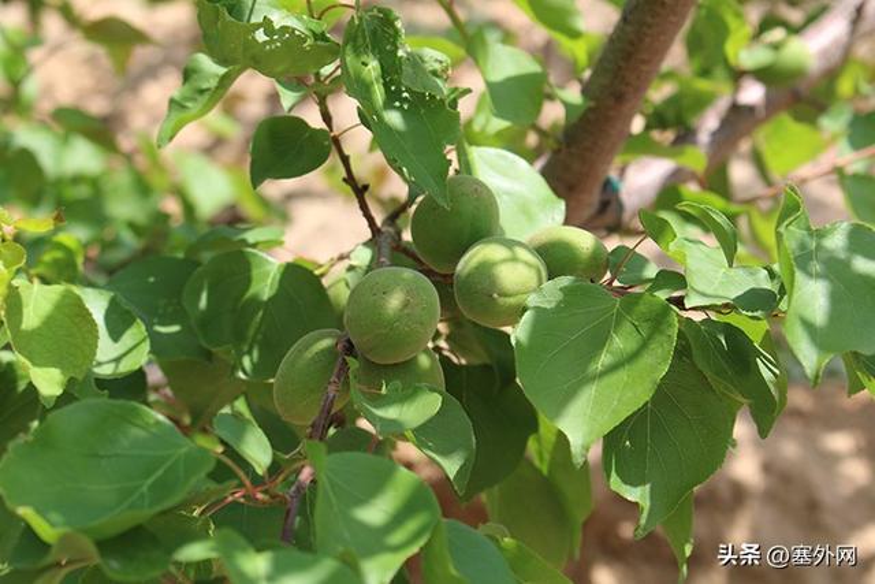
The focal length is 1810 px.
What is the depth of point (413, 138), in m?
0.618
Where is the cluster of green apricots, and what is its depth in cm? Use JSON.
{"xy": [421, 304], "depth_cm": 60.9}
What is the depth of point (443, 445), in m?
0.581
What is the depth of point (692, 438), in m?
0.613
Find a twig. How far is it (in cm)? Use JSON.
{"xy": [316, 434], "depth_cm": 57.7}
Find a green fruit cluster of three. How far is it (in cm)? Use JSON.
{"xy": [376, 339], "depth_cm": 60.3}
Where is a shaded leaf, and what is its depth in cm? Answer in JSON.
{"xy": [669, 443], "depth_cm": 61.3}
